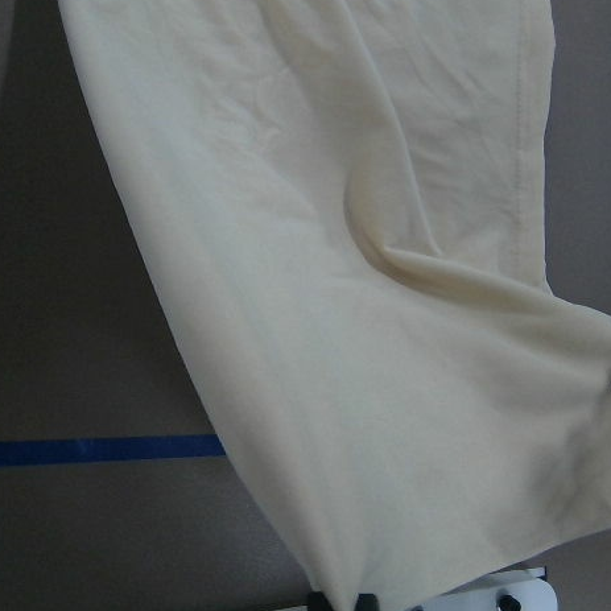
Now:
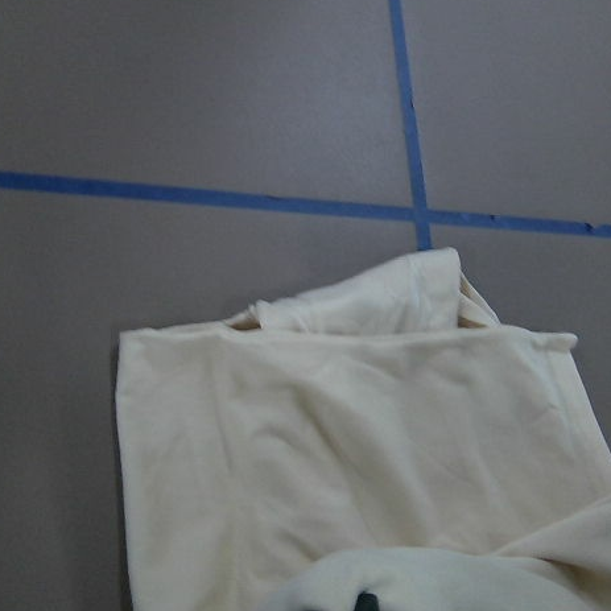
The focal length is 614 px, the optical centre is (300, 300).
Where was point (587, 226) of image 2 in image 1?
out of view
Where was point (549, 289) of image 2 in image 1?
out of view
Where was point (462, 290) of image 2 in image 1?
out of view
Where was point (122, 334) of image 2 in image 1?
out of view
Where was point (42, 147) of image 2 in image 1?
out of view
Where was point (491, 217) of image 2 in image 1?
out of view
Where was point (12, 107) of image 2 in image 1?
out of view
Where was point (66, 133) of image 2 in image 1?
out of view
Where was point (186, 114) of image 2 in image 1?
out of view
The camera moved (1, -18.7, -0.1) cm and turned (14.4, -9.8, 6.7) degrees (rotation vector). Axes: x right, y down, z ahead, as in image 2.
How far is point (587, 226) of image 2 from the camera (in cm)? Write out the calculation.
Match in image 1: out of view, so can't triangulate
Depth ~ 43.0 cm
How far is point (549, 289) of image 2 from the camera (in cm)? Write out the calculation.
Match in image 1: out of view, so can't triangulate
Depth ~ 40.5 cm
